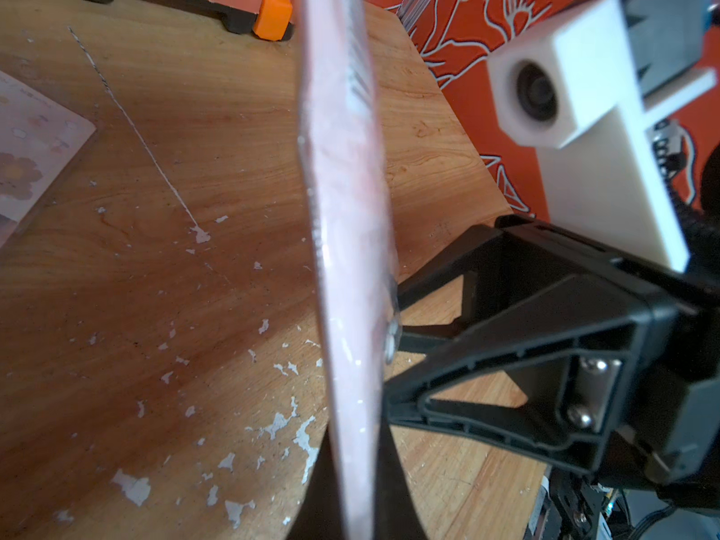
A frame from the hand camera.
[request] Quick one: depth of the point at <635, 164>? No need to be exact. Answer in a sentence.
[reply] That's 9 cm.
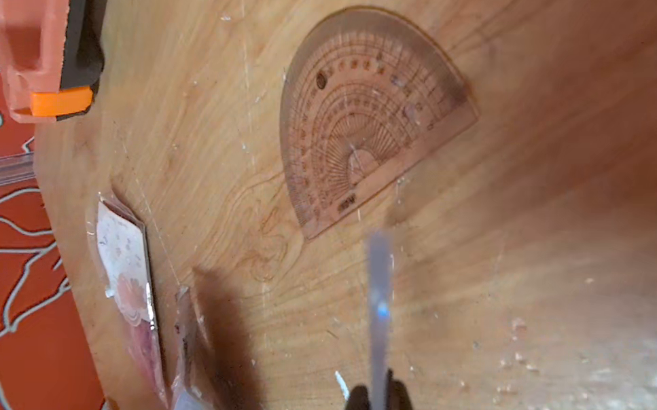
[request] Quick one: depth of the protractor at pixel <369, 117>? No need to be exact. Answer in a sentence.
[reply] That's 14 cm.
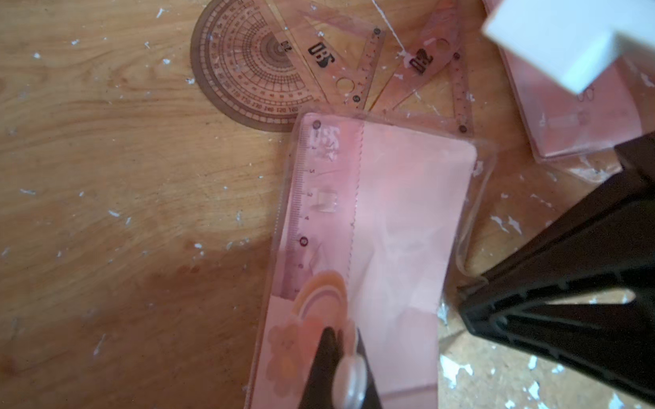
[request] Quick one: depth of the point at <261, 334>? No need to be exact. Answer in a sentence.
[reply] That's 13 cm.
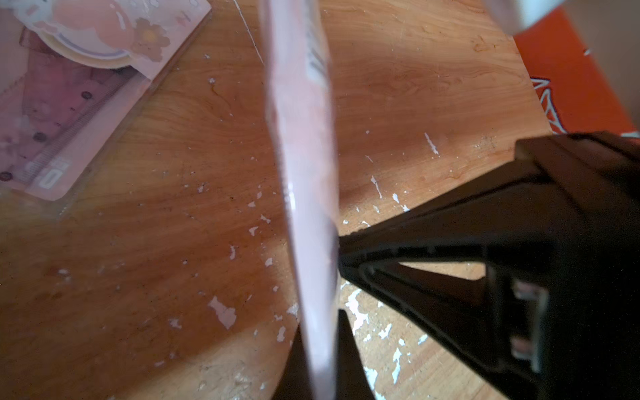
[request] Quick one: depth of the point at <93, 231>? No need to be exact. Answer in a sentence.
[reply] That's 12 cm.
